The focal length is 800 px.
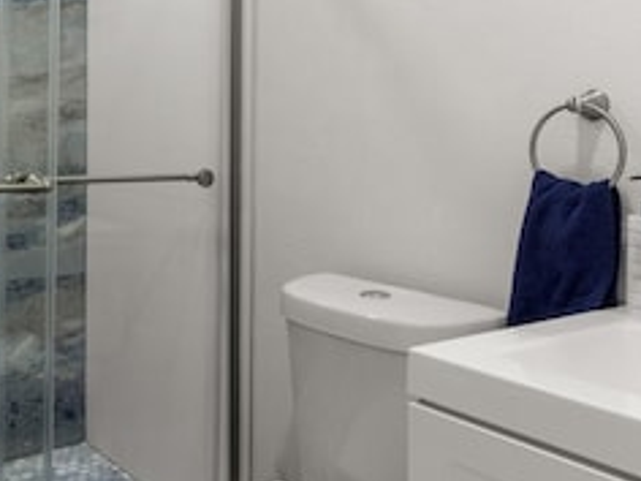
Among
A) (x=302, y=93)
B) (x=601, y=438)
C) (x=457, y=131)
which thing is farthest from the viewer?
(x=302, y=93)

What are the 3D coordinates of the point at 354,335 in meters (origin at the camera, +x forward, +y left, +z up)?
(1.48, -0.05, -0.16)

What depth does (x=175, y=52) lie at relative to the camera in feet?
6.68

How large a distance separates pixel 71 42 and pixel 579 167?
111cm

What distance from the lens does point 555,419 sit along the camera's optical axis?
0.96 m

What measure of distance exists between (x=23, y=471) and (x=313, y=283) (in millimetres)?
834

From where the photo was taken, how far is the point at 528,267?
1397 mm

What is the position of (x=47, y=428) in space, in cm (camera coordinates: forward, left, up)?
(192, 66, -45)

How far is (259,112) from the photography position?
78.5 inches

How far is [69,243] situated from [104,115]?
34 centimetres

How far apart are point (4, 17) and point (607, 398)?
4.46 ft

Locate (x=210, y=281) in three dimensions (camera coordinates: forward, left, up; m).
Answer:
(2.12, 0.30, -0.10)

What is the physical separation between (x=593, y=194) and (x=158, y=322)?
1.22 meters

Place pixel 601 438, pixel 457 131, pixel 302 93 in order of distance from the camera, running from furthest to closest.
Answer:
pixel 302 93 → pixel 457 131 → pixel 601 438

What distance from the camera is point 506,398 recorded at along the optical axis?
1.00 metres

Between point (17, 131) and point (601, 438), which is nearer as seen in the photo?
point (601, 438)

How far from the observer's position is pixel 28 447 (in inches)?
73.8

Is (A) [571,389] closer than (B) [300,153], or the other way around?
(A) [571,389]

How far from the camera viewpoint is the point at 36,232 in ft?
5.90

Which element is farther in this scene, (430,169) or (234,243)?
(234,243)

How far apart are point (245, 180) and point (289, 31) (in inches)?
15.6

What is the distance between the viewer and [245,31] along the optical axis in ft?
6.55

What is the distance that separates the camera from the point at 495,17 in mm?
1494
